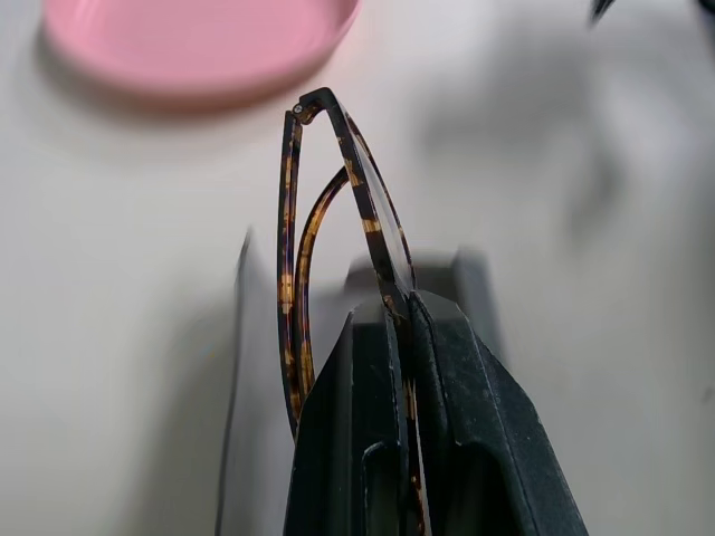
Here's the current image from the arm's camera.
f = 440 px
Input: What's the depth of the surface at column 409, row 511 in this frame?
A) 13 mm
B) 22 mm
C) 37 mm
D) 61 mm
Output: D)
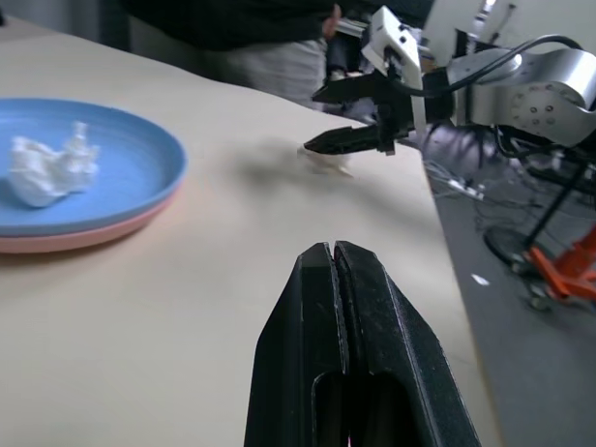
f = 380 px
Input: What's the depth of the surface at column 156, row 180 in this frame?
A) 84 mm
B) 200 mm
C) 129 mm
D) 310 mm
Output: D)
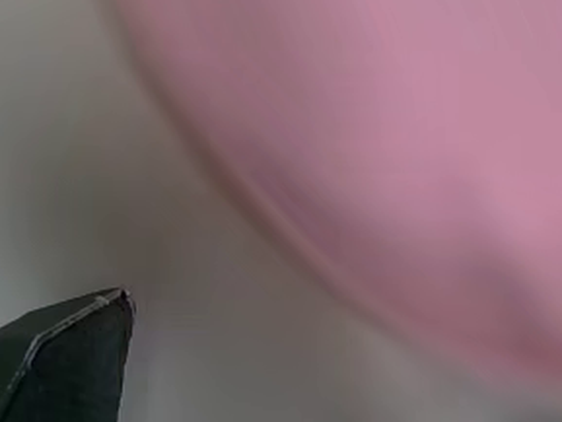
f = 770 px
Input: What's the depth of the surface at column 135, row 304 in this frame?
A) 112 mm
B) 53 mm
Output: A)
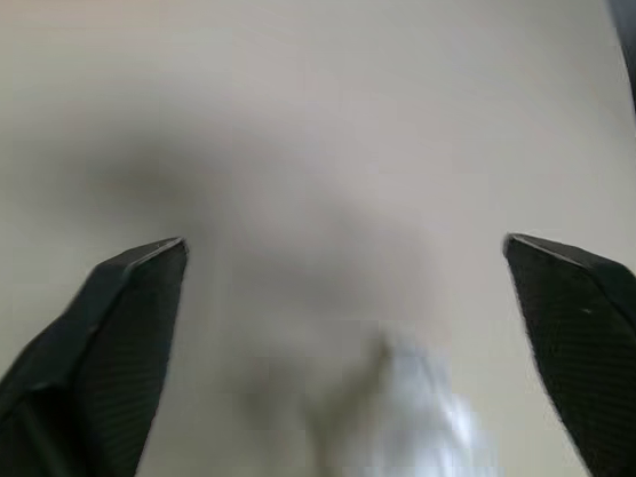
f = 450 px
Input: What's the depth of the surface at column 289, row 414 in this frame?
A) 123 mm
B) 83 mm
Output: A)
